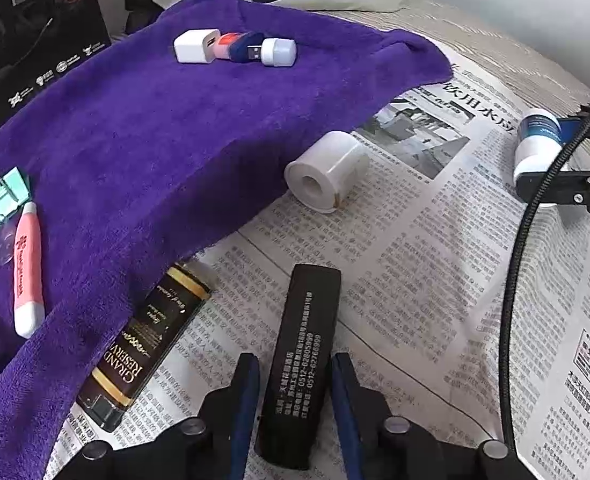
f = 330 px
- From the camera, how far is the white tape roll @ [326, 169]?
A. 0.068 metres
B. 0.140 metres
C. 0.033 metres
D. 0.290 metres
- B. 0.140 metres
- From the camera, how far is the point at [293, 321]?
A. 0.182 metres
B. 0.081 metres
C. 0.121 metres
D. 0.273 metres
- C. 0.121 metres
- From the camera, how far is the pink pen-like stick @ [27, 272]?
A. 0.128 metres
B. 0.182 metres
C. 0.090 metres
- A. 0.128 metres
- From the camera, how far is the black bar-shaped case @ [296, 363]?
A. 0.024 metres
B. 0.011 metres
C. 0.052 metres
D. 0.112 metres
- D. 0.112 metres
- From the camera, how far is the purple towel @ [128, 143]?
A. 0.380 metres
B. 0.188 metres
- B. 0.188 metres
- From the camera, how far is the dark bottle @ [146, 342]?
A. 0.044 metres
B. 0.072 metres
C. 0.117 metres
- C. 0.117 metres
